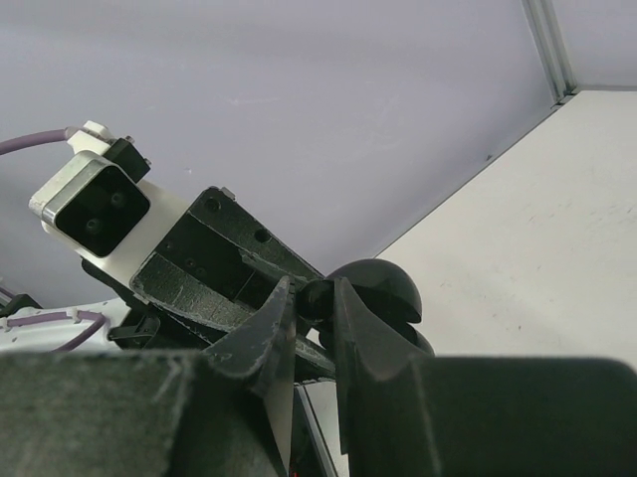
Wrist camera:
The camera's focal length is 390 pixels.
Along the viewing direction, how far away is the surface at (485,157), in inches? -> About 31.2 inches
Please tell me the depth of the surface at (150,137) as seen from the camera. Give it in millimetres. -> About 601 millimetres
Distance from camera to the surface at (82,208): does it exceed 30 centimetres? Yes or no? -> No
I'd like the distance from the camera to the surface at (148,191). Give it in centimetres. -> About 22.1 centimetres
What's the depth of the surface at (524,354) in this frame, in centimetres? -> About 42.0 centimetres
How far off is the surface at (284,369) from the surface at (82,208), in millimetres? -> About 159 millimetres
